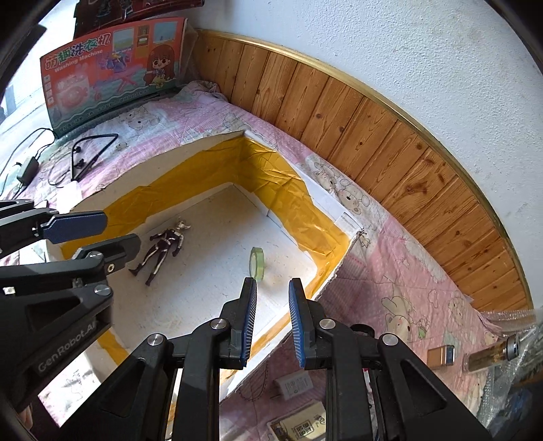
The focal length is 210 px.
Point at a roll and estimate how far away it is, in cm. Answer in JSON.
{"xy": [257, 265], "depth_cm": 25.6}
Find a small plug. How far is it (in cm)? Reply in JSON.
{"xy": [293, 386], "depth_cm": 20.3}
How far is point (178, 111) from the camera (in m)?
0.47
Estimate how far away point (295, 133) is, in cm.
52.0
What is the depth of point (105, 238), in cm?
21.1
